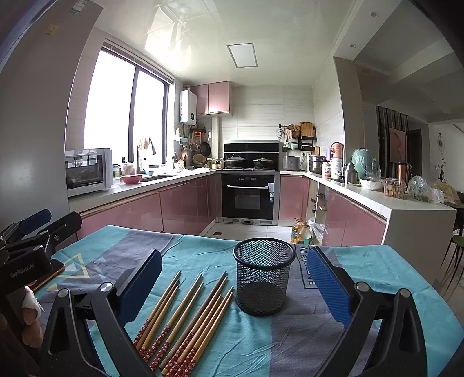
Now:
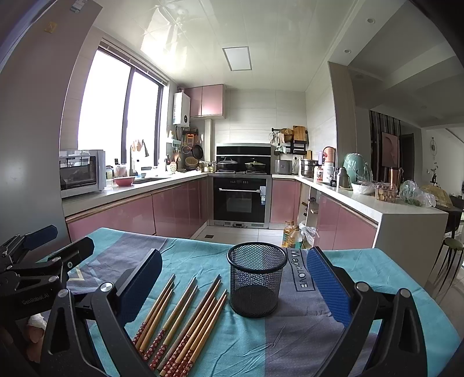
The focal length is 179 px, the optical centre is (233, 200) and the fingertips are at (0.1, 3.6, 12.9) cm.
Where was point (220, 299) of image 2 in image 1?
[226, 296]
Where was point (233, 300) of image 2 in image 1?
[239, 297]
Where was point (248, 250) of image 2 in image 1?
[255, 246]
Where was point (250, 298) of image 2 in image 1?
[257, 295]
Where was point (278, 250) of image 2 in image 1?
[286, 246]
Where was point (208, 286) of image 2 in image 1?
[214, 283]
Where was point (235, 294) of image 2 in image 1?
[241, 291]
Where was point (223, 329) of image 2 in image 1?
[228, 328]
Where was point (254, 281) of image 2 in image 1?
[260, 277]
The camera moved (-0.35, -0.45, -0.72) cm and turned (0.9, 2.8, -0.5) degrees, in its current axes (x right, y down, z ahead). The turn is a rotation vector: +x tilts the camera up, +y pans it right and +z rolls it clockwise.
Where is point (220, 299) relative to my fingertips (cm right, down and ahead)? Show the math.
Same point in image 1: (226, 296)
Lens distortion: too large to triangulate
Depth by eye ≈ 27.0 cm
Right of the camera ≈ -2.1 cm
Down from the camera ≈ 16.7 cm
Offset = (right, down, depth) - fingertips = (-2.1, 16.7, 27.0) - (0.1, 3.6, 12.9) = (-2.2, 13.1, 14.1) cm
If I closed now, would that point be between the fingertips? no
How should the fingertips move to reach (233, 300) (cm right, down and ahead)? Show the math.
Same point in image 1: (239, 297)
Lens distortion: too large to triangulate
Depth by eye ≈ 24.7 cm
Right of the camera ≈ 0.0 cm
Down from the camera ≈ 15.5 cm
Offset = (right, down, depth) - fingertips = (0.0, 15.5, 24.7) - (0.1, 3.6, 12.9) = (-0.1, 11.9, 11.8) cm
If I closed now, would that point be between the fingertips? no
